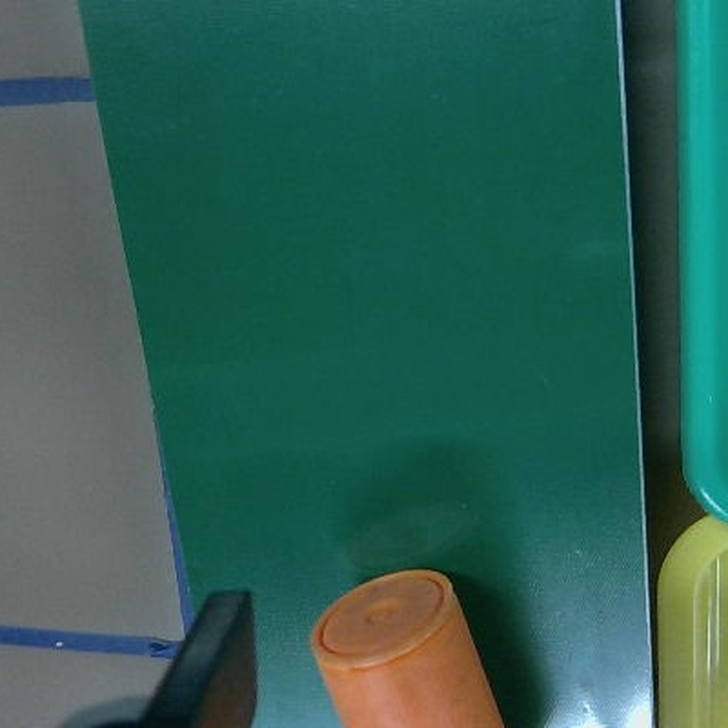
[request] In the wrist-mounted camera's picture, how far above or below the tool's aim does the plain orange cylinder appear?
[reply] down by 1.8in
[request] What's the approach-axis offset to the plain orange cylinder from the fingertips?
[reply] 2.8in
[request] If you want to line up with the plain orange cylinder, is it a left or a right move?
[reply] left
